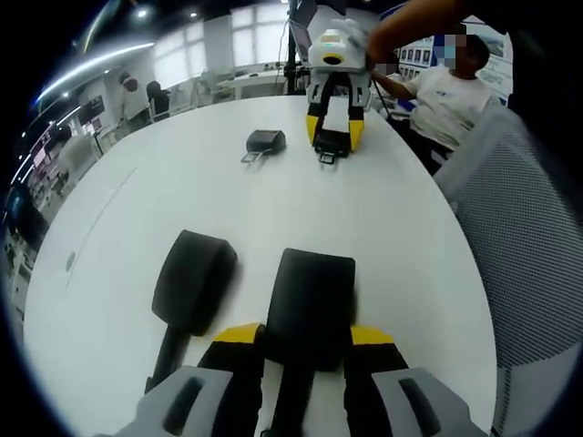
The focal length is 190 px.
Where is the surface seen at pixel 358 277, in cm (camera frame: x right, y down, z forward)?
(4.8, 3.5, 15.3)

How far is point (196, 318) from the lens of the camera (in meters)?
0.111

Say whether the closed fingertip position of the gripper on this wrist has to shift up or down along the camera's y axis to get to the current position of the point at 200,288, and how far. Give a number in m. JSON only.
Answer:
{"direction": "up", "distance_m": 0.022}

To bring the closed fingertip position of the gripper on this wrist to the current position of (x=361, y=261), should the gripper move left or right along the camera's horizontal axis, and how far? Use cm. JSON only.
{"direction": "right", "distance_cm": 5.0}

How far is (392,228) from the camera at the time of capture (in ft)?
0.606

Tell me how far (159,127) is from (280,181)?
0.657 meters

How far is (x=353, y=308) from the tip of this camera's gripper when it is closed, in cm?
4.3

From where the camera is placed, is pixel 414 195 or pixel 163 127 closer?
pixel 414 195

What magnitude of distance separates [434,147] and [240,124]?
2.373ft

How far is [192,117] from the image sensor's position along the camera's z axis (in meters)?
0.491

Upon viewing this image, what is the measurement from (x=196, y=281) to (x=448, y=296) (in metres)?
0.214

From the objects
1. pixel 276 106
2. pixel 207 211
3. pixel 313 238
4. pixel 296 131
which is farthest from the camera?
pixel 276 106

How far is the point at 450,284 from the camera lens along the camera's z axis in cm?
14.2

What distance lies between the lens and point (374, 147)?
11.68 inches

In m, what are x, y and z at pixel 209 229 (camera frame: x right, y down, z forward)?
(-0.094, -0.006, 0.185)

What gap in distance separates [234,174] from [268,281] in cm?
16.6

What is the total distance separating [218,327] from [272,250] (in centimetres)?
8.1

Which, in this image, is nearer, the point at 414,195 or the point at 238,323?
the point at 238,323

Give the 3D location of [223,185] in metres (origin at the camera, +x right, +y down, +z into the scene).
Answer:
(-0.098, -0.065, 0.230)

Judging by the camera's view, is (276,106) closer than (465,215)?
No

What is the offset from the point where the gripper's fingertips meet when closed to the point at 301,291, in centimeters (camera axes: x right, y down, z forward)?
(-0.3, -2.4, 0.0)

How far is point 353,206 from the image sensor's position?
0.204 meters

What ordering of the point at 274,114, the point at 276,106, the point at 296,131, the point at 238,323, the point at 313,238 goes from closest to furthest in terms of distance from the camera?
the point at 238,323, the point at 313,238, the point at 296,131, the point at 274,114, the point at 276,106

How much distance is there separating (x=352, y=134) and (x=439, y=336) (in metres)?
0.275

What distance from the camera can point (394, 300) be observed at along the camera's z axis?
0.453ft

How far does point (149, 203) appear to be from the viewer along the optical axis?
0.218 meters

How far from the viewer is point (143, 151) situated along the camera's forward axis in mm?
361
